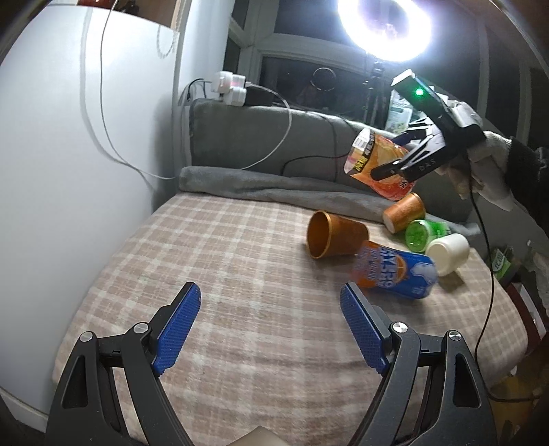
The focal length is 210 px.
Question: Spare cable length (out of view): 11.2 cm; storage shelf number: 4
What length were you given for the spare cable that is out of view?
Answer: 11.2 cm

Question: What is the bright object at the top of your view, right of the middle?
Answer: A glowing ring light

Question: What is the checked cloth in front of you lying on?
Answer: The checked cloth is lying on the table.

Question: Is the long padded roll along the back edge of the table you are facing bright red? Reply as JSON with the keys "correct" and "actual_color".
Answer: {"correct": false, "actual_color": "grey"}

